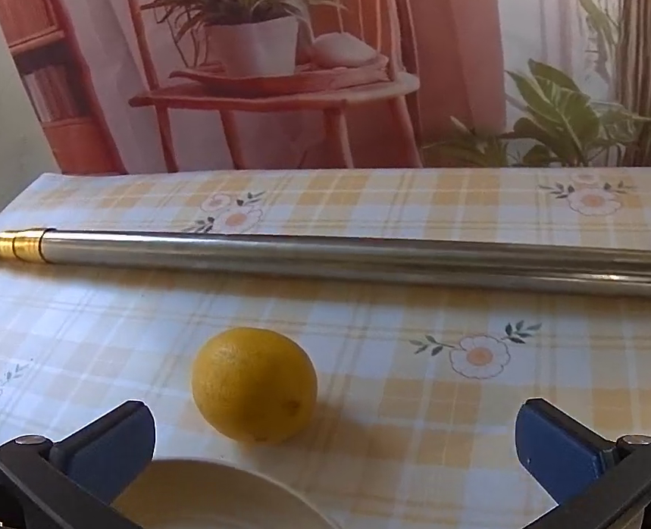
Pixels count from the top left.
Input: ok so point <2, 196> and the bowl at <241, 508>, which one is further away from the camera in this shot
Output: Point <2, 196>.
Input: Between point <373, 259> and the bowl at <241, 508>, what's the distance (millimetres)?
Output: 164 millimetres
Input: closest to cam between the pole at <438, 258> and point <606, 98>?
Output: The pole at <438, 258> is nearer.
